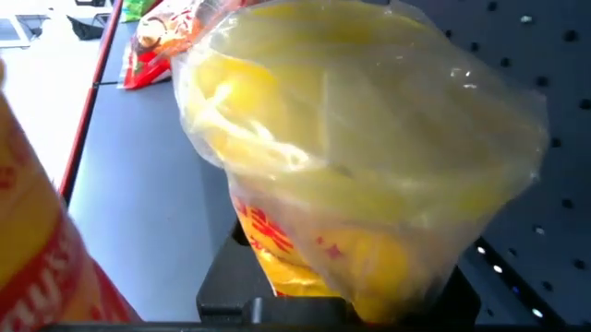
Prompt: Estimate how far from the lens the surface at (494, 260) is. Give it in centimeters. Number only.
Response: 21.6

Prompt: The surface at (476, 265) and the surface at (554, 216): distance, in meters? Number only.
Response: 0.063

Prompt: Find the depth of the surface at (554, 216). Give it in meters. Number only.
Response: 0.178

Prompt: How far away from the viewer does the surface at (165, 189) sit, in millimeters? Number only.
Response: 304

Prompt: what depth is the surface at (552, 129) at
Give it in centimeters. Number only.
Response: 17.0

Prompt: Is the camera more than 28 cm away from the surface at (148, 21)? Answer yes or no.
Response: yes

